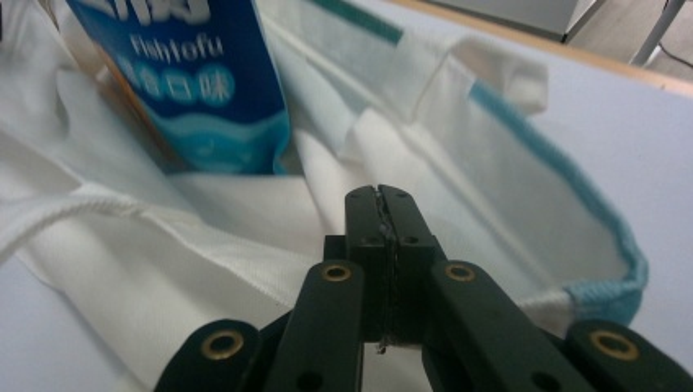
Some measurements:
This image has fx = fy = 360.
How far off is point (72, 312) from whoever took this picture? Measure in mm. 192
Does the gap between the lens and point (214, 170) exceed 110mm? Yes
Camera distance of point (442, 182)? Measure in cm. 21.7
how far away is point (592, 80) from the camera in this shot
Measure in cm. 29.8
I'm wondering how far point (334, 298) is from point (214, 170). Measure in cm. 14.9
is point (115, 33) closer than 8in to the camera Yes
